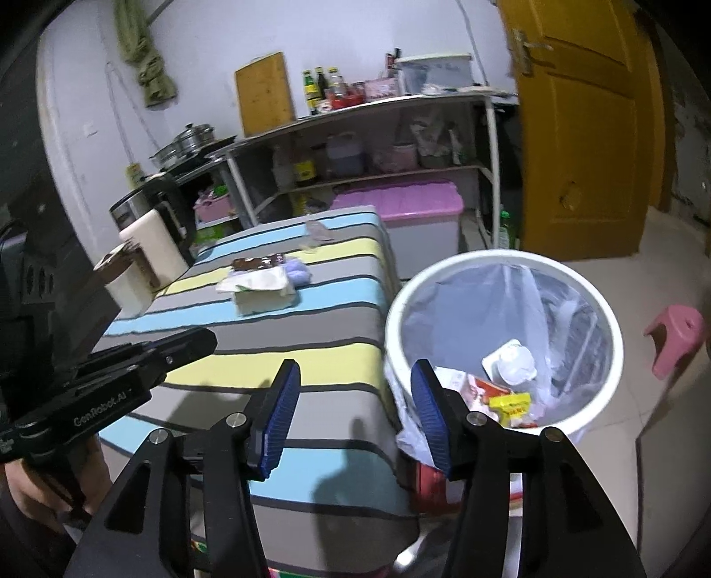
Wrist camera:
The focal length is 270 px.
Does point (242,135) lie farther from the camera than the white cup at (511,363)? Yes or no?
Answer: Yes
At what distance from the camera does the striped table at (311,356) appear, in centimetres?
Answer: 26.3
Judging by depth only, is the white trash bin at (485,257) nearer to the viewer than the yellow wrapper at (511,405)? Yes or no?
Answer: No
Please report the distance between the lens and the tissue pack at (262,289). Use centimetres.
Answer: 30.0
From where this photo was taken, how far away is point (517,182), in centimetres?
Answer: 95.9
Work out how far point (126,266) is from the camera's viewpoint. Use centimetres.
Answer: 39.0
